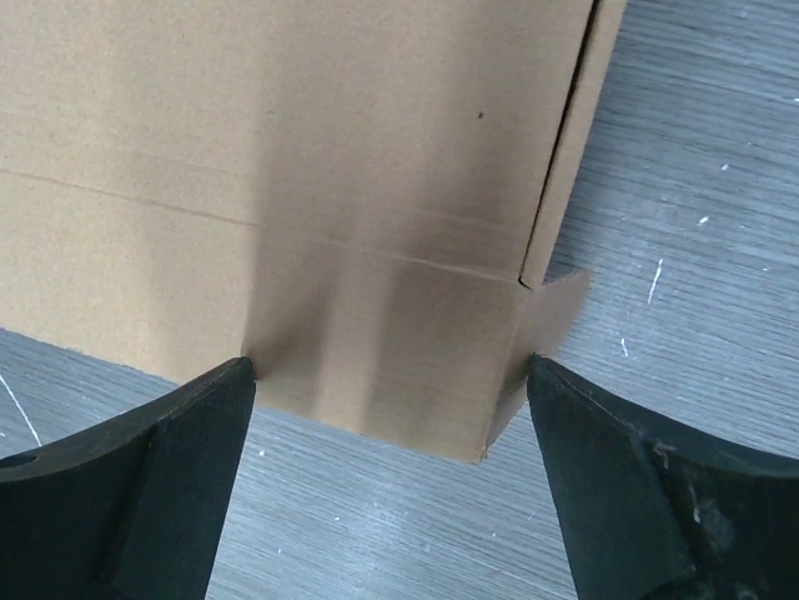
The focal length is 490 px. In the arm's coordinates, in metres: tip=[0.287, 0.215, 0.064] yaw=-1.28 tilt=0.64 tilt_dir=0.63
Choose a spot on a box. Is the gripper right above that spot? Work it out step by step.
Box: at (320, 188)
Going straight down, the gripper lands at: (385, 364)
Gap right in the image: about -0.013 m
Gap up in the image: about 0.052 m
Image right, in the arm's axes = (cos(yaw), sin(yaw)) = (cos(-1.28), sin(-1.28)) = (0.287, -0.958)
Image up, in the arm's axes = (-sin(yaw), cos(yaw)) = (0.958, 0.287)
Move = gap right * image right + gap up * image up = -0.013 * (0.287, -0.958) + 0.052 * (0.958, 0.287) = (0.046, 0.027) m
Goal = tip + move = (0.287, 0.215) + (0.046, 0.027) = (0.333, 0.242) m
Distance to move = sqrt(0.046^2 + 0.027^2) = 0.053 m
Lined up (within 0.02 m)? 0.053 >= 0.02, so no
